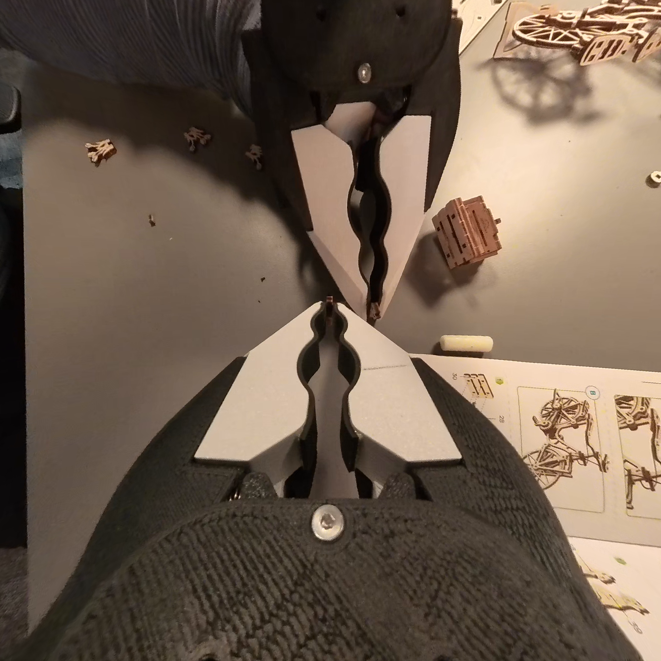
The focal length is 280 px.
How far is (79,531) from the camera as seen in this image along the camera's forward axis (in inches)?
6.00

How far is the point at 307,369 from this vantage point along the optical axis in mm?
102

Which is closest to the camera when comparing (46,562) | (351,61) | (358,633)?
(358,633)

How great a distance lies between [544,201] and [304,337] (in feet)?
0.66

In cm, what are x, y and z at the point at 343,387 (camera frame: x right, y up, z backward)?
(0.8, -3.4, -16.6)

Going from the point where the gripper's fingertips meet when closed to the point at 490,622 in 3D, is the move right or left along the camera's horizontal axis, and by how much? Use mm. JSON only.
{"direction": "right", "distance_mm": 23}

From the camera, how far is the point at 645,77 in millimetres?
213

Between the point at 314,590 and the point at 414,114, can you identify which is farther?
the point at 414,114

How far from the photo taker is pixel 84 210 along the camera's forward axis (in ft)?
0.67

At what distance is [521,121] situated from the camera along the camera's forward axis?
0.21m

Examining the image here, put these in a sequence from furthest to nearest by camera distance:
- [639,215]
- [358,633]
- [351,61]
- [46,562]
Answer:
[639,215] > [46,562] > [351,61] > [358,633]

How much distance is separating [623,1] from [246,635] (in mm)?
394

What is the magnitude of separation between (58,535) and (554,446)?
273 mm

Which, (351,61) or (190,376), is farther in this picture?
(190,376)

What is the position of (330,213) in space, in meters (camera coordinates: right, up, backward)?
(0.000, 0.056, -0.132)

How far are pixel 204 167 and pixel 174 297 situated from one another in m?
0.10

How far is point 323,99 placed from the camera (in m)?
0.12

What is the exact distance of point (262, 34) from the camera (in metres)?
0.10

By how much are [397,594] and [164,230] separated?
0.751 ft

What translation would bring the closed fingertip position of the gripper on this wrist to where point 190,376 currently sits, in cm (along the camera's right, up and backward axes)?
(-8.6, -4.2, -1.8)

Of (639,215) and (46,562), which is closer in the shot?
(46,562)

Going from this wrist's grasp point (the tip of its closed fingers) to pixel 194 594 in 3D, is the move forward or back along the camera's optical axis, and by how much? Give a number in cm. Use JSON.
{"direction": "back", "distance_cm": 11.1}

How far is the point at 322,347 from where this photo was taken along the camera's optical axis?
0.566 ft

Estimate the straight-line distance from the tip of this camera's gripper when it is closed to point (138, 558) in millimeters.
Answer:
123

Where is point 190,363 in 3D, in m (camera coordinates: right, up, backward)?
(-0.087, -0.020, -0.173)

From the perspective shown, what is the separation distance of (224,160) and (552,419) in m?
0.27

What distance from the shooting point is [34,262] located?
7.63 inches
